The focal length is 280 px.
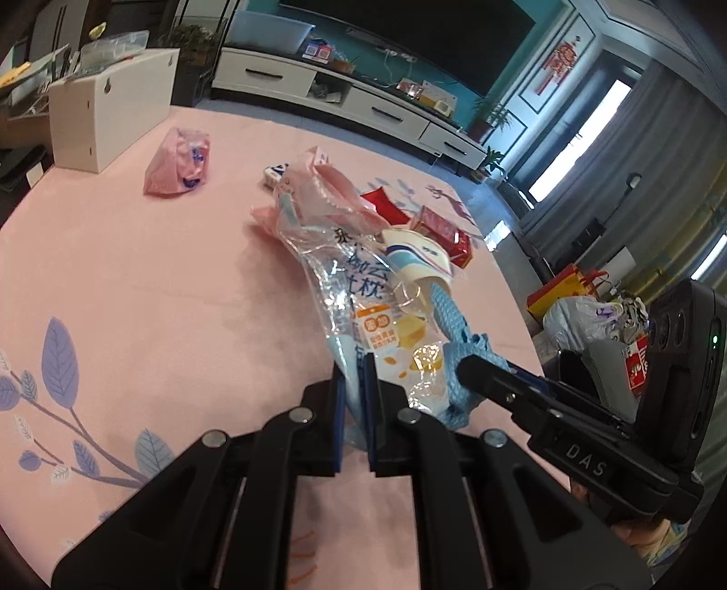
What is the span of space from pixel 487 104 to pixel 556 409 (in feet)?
8.53

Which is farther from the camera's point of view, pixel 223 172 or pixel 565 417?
pixel 223 172

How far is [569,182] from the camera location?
1.68m

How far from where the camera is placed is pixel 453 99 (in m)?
1.74

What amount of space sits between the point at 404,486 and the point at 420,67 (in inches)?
91.12

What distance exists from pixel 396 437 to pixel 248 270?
0.630 feet

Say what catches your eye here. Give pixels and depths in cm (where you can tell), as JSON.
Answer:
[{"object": "paper cup", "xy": [416, 254], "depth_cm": 27.2}, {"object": "pink tablecloth", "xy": [136, 254], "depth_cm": 18.2}, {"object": "pink bag", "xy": [327, 190], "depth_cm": 14.3}, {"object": "clear bread wrapper", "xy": [359, 290]}]

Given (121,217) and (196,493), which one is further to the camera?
(121,217)

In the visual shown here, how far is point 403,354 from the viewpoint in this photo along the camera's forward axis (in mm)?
143

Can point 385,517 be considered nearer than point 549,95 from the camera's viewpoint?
Yes

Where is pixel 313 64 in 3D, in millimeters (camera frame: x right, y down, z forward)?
(-236, -1379, 1259)

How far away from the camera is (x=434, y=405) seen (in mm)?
137

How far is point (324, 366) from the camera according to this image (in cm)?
20.5

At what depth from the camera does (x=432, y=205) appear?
458 millimetres

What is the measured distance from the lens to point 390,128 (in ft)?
5.58

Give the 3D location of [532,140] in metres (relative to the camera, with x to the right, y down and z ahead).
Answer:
(1.836, -1.552, 2.093)

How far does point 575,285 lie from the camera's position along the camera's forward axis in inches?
42.81

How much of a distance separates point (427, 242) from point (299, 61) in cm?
165.9
